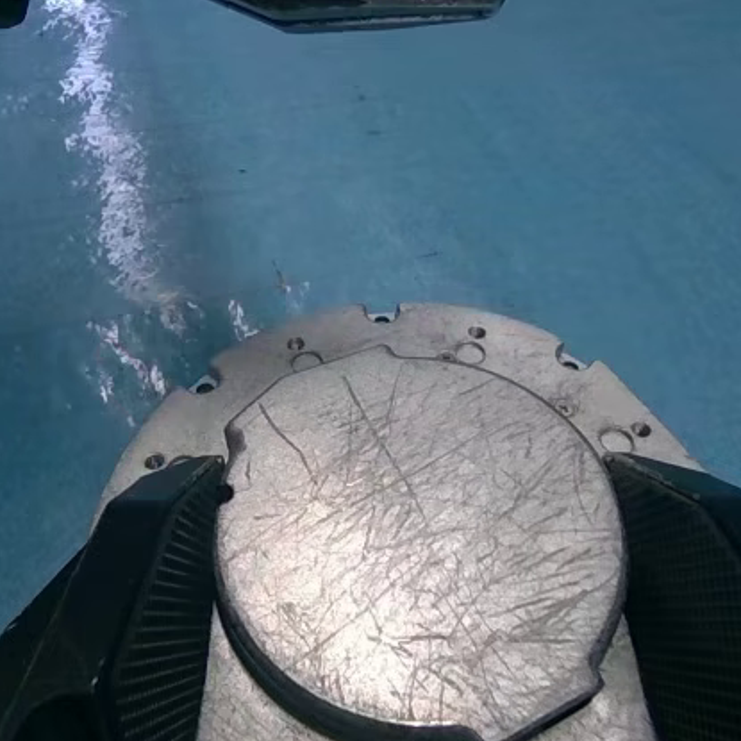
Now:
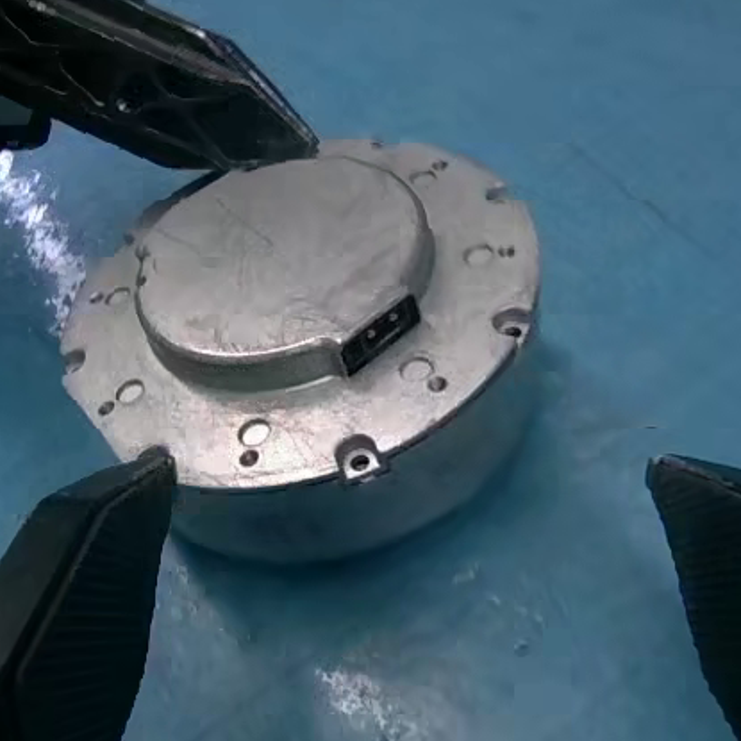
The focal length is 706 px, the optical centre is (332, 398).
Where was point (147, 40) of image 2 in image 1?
moved
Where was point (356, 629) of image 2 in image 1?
out of view
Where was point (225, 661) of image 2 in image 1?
out of view
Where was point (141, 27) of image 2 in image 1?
moved
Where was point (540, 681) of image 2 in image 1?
out of view
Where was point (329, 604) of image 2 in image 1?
out of view
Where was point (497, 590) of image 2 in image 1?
out of view
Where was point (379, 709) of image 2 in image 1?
out of view
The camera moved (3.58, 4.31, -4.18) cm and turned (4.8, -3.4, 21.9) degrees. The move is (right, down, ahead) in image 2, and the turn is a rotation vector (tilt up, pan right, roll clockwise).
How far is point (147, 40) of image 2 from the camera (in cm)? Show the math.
Same point in image 1: it moved, so can't triangulate
Estimated depth ≈ 13.6 cm
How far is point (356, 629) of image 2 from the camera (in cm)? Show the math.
Same point in image 1: out of view, so can't triangulate
Estimated depth ≈ 13.8 cm
